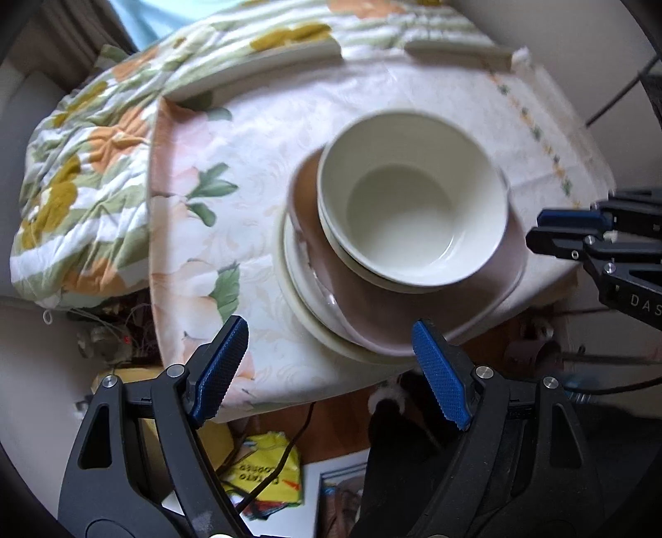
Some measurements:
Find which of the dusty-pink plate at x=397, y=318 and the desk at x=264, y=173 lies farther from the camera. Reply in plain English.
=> The desk is the farther one.
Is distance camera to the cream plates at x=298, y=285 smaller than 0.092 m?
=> no
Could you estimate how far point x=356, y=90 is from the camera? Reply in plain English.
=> About 0.282 m.
